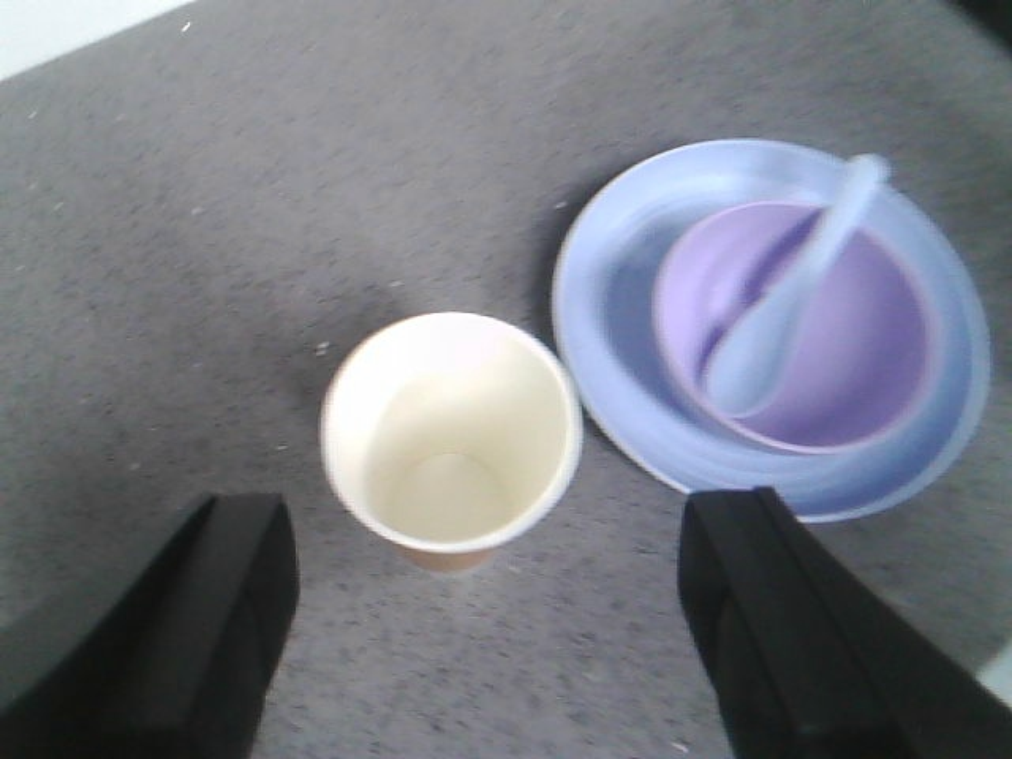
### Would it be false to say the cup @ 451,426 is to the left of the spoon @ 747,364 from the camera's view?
No

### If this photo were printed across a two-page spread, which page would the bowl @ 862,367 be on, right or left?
Right

